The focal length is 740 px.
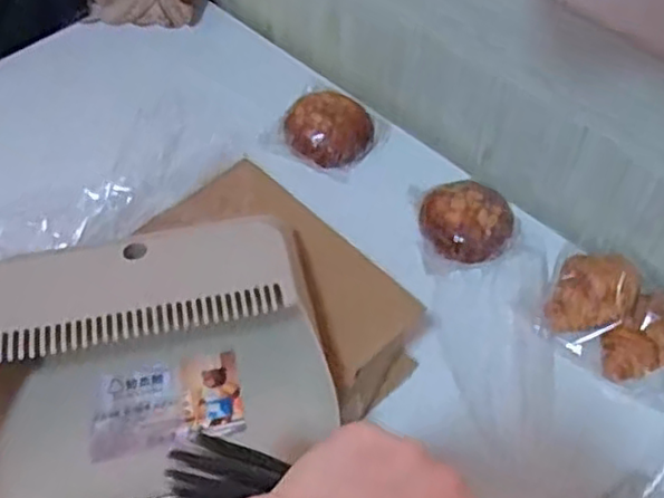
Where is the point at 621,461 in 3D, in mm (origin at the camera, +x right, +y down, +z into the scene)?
(258, 190, 651)

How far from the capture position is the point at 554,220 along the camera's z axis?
0.843m

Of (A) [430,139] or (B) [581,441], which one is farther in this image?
(A) [430,139]

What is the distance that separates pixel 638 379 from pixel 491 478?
190mm

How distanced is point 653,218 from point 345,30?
1.452 feet

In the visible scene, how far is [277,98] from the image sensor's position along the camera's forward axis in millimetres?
910

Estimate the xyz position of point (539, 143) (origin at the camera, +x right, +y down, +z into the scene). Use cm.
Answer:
(23.0, -11.6, 81.5)

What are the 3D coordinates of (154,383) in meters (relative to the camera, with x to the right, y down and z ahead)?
(-0.145, 0.110, 0.607)

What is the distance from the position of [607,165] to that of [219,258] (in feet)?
1.370

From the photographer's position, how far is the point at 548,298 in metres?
0.757

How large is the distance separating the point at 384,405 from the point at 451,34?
16.42 inches

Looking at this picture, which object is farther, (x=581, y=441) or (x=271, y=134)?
(x=271, y=134)

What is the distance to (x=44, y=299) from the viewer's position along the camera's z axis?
22.58 inches

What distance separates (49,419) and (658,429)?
0.539 metres

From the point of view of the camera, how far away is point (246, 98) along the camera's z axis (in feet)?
2.892

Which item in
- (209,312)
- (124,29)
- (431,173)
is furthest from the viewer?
(124,29)

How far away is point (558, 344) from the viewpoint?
735mm

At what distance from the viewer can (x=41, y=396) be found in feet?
1.954

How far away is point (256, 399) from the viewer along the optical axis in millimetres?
587

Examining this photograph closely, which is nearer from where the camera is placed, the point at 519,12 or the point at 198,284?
the point at 198,284

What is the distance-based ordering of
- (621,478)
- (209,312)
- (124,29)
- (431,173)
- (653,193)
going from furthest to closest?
(124,29) > (431,173) > (653,193) > (621,478) > (209,312)

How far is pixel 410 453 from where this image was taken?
0.982ft

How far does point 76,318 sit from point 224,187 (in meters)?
0.209
